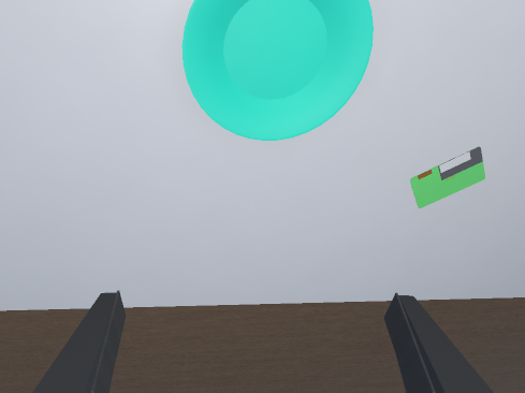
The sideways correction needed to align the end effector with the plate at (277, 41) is 0.034 m to the right.
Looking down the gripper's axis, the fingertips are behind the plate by 0.303 m.
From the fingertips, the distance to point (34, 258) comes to 0.448 m.
